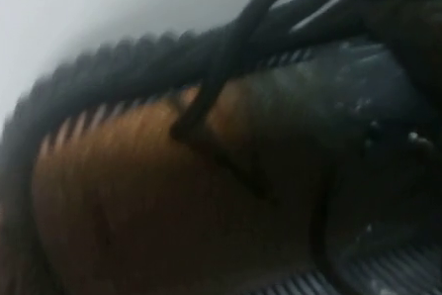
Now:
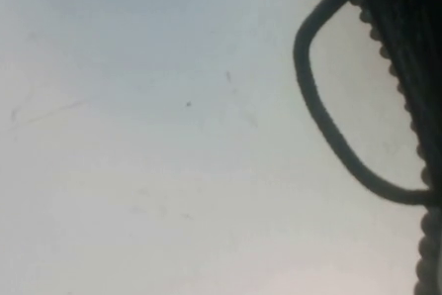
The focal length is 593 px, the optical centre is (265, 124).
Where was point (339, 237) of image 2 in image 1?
out of view
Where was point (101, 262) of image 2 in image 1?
out of view
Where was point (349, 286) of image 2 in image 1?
out of view
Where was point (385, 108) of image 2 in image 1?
out of view
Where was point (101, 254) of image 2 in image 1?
out of view
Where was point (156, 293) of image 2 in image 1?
out of view
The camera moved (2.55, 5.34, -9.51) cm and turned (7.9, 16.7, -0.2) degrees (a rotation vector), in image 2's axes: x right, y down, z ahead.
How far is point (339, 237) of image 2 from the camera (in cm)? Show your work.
Match in image 1: out of view, so can't triangulate
Depth by eye ≈ 31.3 cm
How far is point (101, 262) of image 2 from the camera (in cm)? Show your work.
Match in image 1: out of view, so can't triangulate
Depth by eye ≈ 27.6 cm
